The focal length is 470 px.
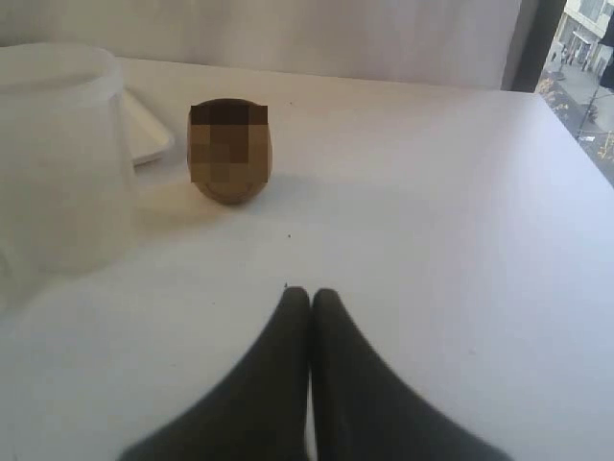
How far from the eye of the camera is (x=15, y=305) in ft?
1.061

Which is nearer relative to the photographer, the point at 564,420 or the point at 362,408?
the point at 362,408

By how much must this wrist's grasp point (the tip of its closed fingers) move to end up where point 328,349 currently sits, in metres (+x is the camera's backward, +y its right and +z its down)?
(0.032, 0.003, -0.008)

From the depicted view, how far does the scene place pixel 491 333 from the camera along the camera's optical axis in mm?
320

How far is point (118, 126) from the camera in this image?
33.8cm

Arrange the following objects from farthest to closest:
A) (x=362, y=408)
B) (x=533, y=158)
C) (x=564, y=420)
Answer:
1. (x=533, y=158)
2. (x=564, y=420)
3. (x=362, y=408)

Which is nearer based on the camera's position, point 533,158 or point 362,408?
point 362,408

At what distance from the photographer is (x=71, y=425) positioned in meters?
0.256

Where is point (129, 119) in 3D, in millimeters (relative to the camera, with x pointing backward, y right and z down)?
(-556, -207, -104)

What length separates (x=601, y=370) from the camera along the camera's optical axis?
0.299 m

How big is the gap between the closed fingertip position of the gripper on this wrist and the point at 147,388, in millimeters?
195

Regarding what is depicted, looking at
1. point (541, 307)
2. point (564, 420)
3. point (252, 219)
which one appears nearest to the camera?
point (564, 420)

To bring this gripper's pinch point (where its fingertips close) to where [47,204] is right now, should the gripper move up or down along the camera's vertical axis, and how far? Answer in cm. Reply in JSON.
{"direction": "up", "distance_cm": 3.6}

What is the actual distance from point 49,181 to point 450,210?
0.327 metres

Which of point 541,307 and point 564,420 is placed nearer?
point 564,420

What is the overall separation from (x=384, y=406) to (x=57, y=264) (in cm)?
33.6

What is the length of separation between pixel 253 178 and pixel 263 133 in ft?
0.129

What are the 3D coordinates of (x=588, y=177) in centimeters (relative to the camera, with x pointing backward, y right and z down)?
(-50.0, 29.6, -3.2)

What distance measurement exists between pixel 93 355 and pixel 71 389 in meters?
0.024

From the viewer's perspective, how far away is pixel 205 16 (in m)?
0.681

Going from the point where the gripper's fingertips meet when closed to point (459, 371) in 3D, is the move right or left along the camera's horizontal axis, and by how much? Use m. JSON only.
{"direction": "right", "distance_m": 0.093}

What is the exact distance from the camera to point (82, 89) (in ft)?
0.961

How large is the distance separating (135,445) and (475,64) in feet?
2.111

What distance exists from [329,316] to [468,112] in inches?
23.12

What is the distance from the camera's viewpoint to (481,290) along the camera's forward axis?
13.91 inches

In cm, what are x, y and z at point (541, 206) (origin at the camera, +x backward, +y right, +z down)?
(-45.0, 22.2, -0.1)

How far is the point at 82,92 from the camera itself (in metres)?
0.293
